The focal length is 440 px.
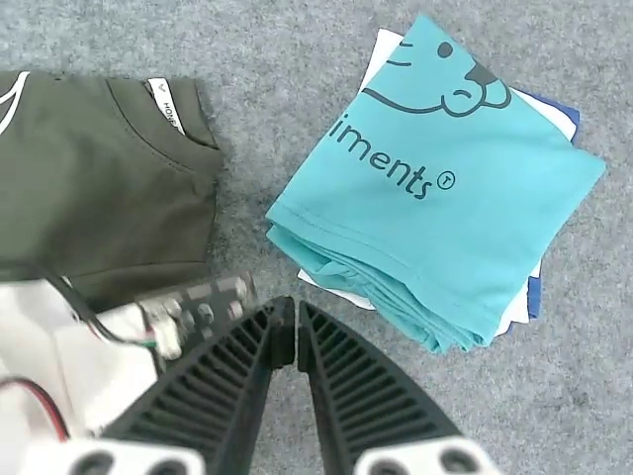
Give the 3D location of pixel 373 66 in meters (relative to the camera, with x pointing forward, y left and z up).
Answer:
(0.299, -0.031, 0.115)

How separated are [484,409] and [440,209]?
15.2 cm

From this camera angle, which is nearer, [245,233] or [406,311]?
[406,311]

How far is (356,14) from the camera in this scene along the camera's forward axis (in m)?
0.318

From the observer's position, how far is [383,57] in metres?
0.296

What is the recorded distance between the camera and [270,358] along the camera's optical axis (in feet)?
0.397

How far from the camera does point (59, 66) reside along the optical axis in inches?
11.03

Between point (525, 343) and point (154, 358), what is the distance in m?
0.269

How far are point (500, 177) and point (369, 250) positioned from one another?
0.310ft

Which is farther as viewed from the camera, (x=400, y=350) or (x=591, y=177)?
(x=400, y=350)

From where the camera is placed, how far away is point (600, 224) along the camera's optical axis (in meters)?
0.343

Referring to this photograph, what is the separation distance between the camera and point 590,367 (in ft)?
1.093

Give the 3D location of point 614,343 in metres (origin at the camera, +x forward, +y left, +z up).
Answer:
(0.338, -0.218, -0.080)

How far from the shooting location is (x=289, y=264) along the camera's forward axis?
0.297 metres

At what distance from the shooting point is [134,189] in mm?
278

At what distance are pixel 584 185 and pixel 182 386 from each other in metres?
0.265

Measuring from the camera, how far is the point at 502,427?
31.7 centimetres

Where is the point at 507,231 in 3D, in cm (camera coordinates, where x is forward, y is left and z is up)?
(26.7, -10.8, 0.4)

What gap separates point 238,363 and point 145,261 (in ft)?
0.635

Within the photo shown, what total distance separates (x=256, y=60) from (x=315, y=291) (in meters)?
0.161
